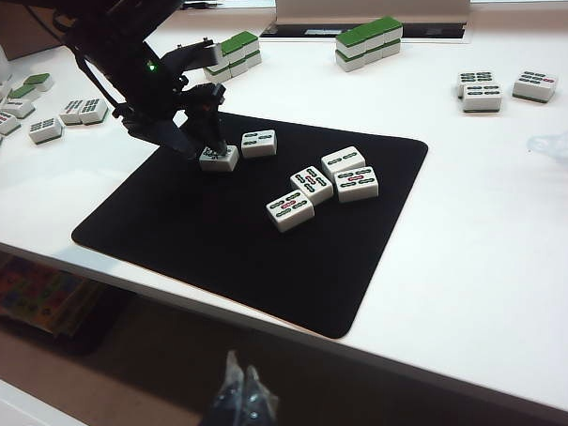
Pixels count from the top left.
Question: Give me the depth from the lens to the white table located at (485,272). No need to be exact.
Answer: It's roughly 16 inches from the lens.

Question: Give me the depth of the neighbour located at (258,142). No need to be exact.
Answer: It's roughly 22 inches from the lens.

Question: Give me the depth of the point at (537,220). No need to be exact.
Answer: It's roughly 17 inches from the lens.

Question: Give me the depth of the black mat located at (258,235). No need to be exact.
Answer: It's roughly 19 inches from the lens.

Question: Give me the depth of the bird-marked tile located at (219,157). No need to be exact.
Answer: It's roughly 22 inches from the lens.

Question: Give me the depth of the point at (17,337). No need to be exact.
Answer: It's roughly 57 inches from the lens.

